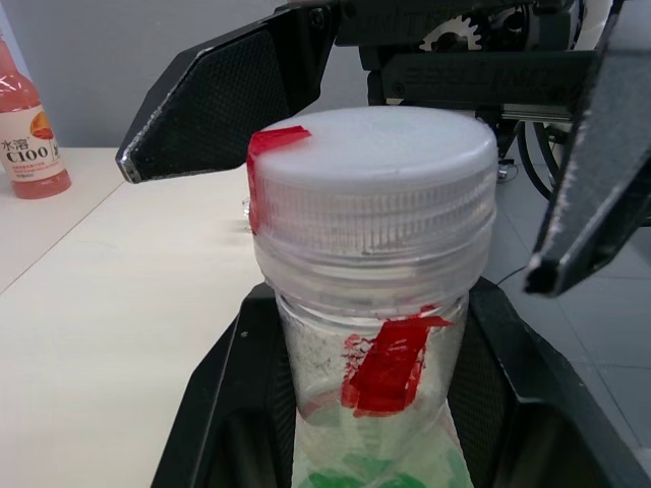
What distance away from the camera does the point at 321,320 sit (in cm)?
5.9

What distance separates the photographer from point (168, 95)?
0.070 metres

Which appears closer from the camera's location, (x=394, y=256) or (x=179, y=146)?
(x=394, y=256)

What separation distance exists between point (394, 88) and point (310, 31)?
26 mm

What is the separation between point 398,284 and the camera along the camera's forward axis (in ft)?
0.179

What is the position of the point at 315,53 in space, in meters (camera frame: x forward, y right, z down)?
(0.105, -0.002, -0.050)

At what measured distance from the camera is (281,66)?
9.6 centimetres

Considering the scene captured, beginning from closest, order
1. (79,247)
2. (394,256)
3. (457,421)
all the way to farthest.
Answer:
1. (394,256)
2. (457,421)
3. (79,247)

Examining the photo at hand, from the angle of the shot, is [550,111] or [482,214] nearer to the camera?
[482,214]

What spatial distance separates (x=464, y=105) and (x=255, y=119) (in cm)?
5.2

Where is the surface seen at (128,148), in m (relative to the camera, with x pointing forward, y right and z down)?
(0.067, -0.033, -0.016)

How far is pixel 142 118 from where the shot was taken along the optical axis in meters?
0.071

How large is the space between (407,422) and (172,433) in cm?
3.8

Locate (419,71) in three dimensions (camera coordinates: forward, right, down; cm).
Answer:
(10.1, 2.4, -4.4)

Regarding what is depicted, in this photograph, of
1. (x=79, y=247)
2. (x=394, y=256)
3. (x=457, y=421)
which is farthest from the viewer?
(x=79, y=247)

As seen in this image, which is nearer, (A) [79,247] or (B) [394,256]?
(B) [394,256]

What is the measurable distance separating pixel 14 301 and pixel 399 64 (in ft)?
1.205

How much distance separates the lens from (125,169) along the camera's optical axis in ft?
0.222

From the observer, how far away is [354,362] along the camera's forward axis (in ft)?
0.199

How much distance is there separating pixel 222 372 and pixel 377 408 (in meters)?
0.025

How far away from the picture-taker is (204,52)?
0.250ft

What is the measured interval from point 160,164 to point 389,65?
0.067m

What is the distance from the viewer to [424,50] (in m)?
0.102
